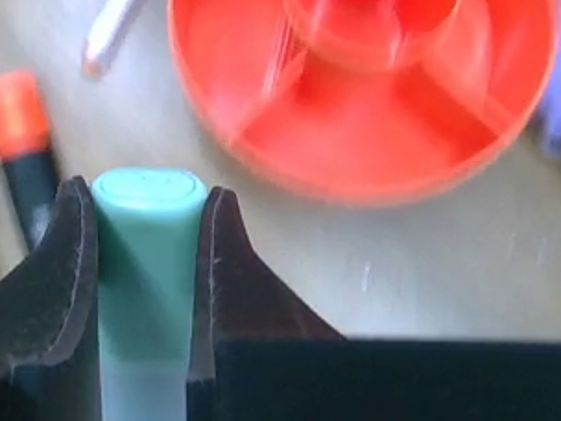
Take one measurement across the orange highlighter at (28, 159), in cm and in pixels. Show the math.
True size ≈ 2.7 cm
Endpoints: (0, 168), (53, 152)
Apparent size = √((53 - 0)² + (168 - 152)²) = 55 px
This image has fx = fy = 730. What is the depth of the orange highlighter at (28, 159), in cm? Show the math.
Distance from the camera = focal length · true size / apparent size = 730 · 2.7 / 55 = 35.8 cm
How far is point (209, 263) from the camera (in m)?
0.101
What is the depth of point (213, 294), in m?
0.090
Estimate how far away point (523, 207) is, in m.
0.355
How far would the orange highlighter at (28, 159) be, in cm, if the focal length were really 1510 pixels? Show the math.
Distance from the camera = focal length · true size / apparent size = 1510 · 2.7 / 55 = 74.1 cm
